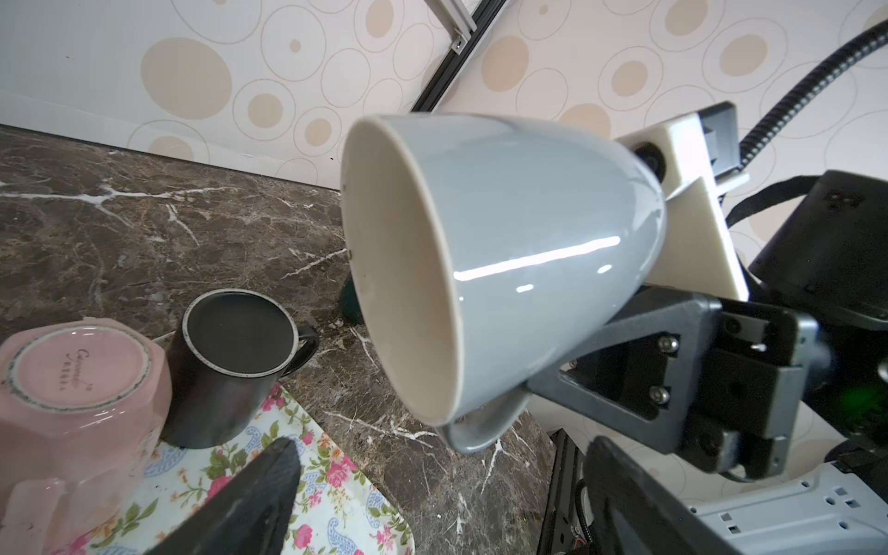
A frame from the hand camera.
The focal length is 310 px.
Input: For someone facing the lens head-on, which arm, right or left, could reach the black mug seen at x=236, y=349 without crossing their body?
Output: Right.
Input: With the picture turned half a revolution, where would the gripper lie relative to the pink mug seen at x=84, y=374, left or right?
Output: Left.
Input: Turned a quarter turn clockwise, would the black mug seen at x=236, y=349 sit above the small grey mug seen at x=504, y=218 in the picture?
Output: Yes.
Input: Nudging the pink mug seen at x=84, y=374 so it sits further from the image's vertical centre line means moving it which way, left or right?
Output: Left.
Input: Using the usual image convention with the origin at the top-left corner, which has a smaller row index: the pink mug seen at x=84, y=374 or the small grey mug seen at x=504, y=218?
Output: The small grey mug.
